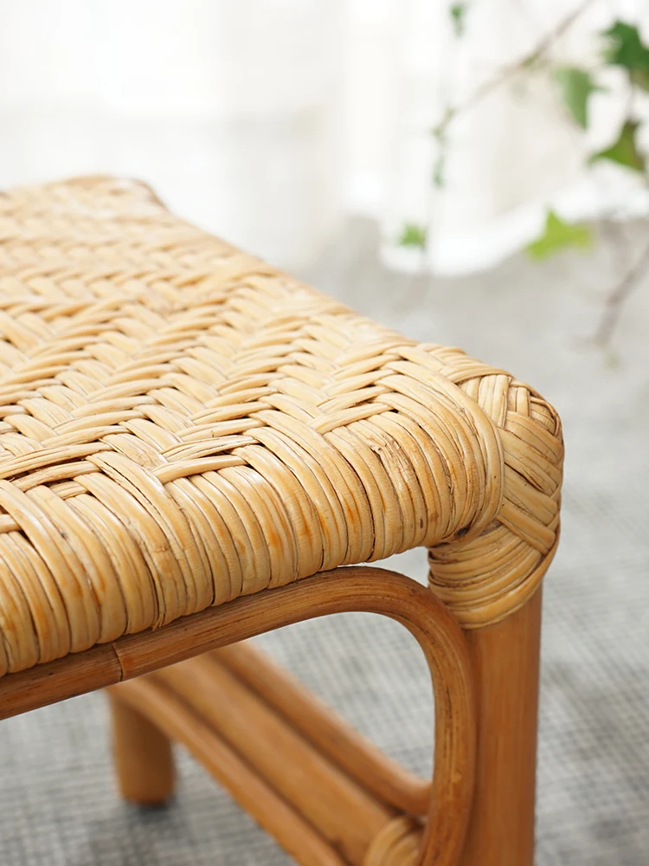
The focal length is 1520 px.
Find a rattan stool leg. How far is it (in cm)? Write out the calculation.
Pixel: (140, 756)
Opposite edges: (112, 692), (157, 804)
Size in pixels = √((157 - 112)² + (804 - 692)²) = 121 px
Physical size ≈ 5.6 cm
Distance from the camera = focal length × physical size / size in pixels = 1520 × 5.6 / 121 = 70.3 cm
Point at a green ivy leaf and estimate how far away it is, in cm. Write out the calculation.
Pixel: (559, 237)
Opposite edges: (526, 248), (589, 229)
Size in pixels = √((589 - 526)² + (248 - 229)²) = 66 px
Physical size ≈ 4.5 cm
Distance from the camera = focal length × physical size / size in pixels = 1520 × 4.5 / 66 = 103.6 cm
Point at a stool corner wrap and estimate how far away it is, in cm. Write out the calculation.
Pixel: (522, 506)
Opposite edges: (485, 625), (519, 384)
Size in pixels = √((519 - 485)² + (625 - 384)²) = 243 px
Physical size ≈ 7.7 cm
Distance from the camera = focal length × physical size / size in pixels = 1520 × 7.7 / 243 = 48.2 cm
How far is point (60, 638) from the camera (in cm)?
41.9
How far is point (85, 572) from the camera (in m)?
0.42
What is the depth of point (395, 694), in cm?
77.3
